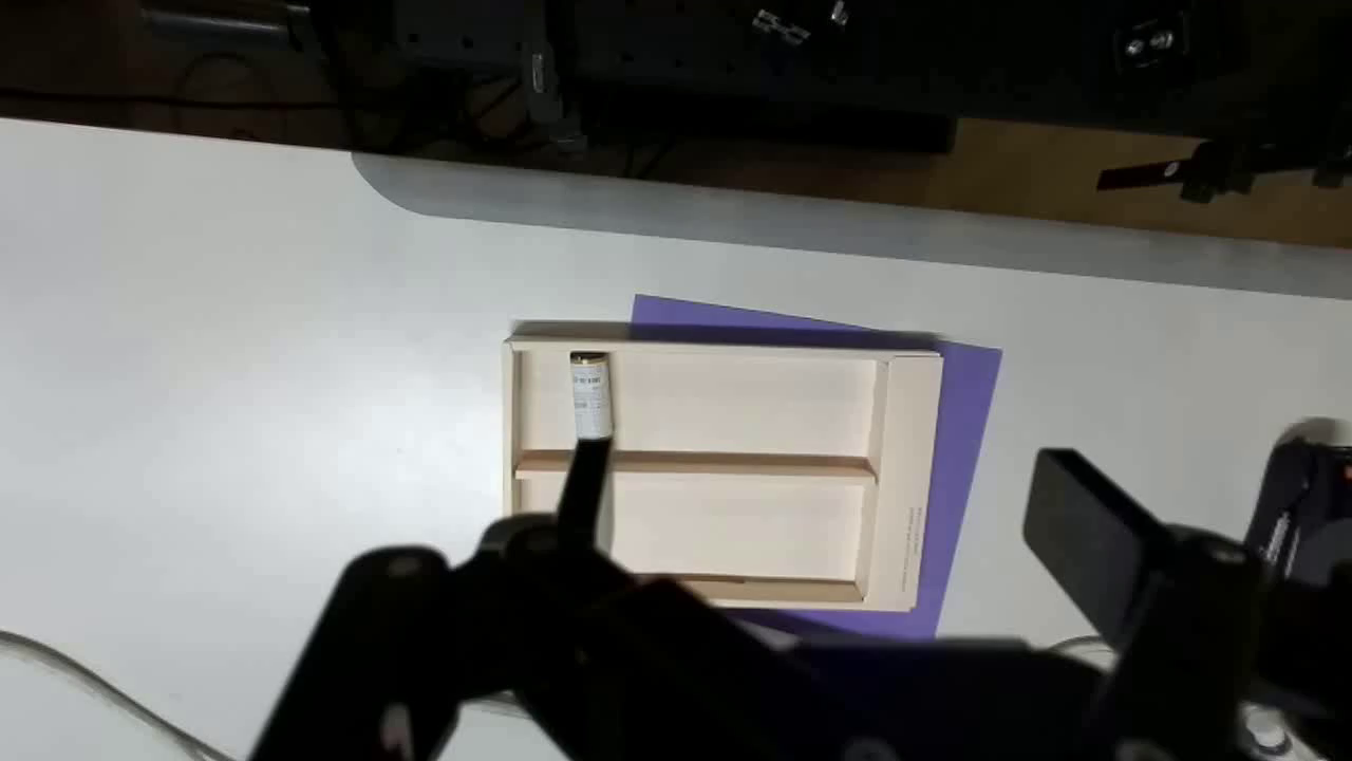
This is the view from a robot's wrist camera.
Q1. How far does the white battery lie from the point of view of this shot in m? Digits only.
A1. 0.511

